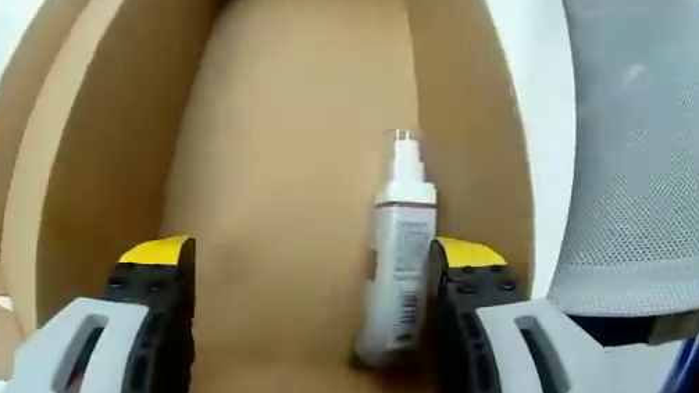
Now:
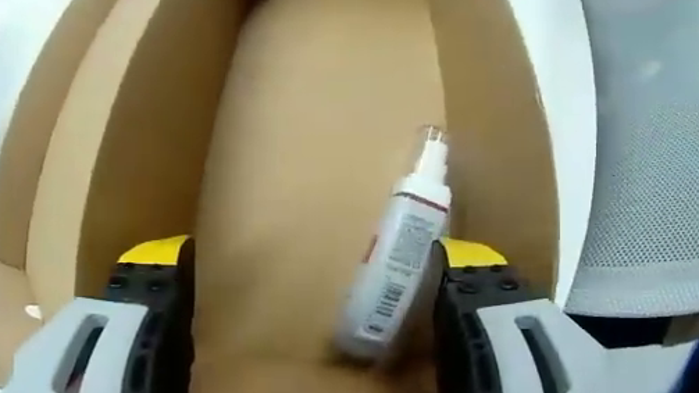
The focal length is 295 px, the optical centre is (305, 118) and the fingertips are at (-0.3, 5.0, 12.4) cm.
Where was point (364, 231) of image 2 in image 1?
[348, 231]
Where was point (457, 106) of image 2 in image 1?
[432, 105]
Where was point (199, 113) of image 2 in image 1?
[169, 104]
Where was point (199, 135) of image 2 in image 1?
[169, 127]
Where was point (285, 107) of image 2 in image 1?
[257, 101]
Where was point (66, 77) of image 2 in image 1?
[44, 62]
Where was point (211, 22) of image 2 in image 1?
[185, 14]
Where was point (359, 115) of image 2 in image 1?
[332, 113]
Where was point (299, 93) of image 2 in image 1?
[271, 87]
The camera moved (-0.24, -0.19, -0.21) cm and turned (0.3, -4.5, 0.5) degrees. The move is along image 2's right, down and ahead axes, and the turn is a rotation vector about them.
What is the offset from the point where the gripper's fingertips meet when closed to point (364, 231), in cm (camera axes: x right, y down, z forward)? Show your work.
Same point in image 1: (348, 231)
Lens distortion: small
Without the rotation = (348, 231) rotated by (-0.3, 4.5, -0.5) degrees = (373, 234)
Shift in x = 373 − 364 = 9 px, too small to triangulate
Depth by eye ≈ 14.8 cm
Right of the camera ≈ 3.2 cm
Down from the camera ≈ 6.1 cm
Offset = (right, down, depth) − fingertips = (3.2, 6.1, 14.8) − (-0.3, 5.0, 12.4) = (3.5, 1.1, 2.4) cm
Between the fingers? no
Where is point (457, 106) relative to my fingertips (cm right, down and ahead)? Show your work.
Same point in image 1: (432, 105)
Lens distortion: too large to triangulate
Depth by eye ≈ 15.8 cm
Right of the camera ≈ 9.0 cm
Down from the camera ≈ -0.7 cm
Offset = (right, down, depth) − fingertips = (9.0, -0.7, 15.8) − (-0.3, 5.0, 12.4) = (9.3, -5.7, 3.4) cm
Between the fingers? no
